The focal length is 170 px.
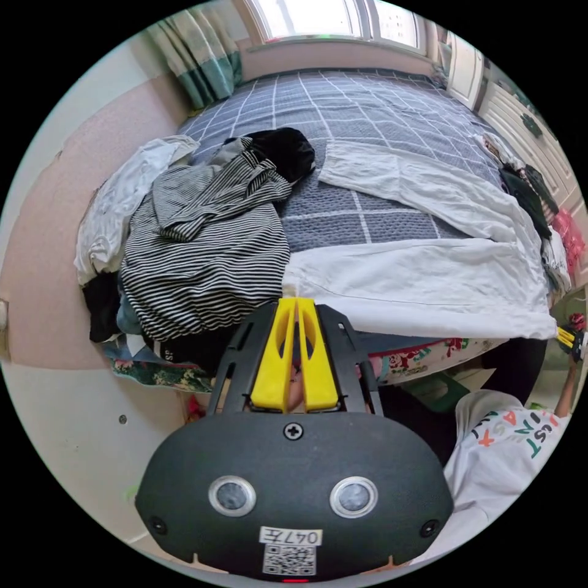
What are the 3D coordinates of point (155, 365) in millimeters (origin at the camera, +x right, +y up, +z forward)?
(-355, -170, 330)

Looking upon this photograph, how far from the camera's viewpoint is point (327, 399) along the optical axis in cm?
6.2

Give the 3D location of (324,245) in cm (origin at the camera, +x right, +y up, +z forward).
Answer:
(5.6, 10.2, 31.9)

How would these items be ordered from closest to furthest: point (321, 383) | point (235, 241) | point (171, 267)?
1. point (321, 383)
2. point (171, 267)
3. point (235, 241)

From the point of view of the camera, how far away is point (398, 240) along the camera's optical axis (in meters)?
0.303

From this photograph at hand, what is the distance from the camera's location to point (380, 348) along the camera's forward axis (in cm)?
27.0

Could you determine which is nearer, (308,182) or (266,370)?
(266,370)

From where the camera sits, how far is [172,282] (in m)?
0.188

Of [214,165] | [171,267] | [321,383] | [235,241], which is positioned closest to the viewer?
[321,383]

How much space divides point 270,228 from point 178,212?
171 millimetres

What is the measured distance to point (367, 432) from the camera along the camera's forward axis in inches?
1.73

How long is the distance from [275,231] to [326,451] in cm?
29.1

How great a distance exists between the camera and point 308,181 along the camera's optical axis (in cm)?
36.5

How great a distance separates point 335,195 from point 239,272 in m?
0.288

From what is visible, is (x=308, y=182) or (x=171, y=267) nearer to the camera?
(x=171, y=267)

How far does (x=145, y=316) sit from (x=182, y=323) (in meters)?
0.061

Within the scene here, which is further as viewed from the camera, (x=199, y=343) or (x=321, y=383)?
(x=199, y=343)

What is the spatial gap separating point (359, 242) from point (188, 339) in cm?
33.6

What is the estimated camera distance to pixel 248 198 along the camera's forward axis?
279mm

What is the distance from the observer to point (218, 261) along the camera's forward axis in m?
0.207

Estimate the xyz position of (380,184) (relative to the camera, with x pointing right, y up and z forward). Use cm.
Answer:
(20.2, 27.1, 33.0)

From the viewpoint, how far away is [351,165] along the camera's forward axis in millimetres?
354

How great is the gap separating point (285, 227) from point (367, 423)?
1.170 ft
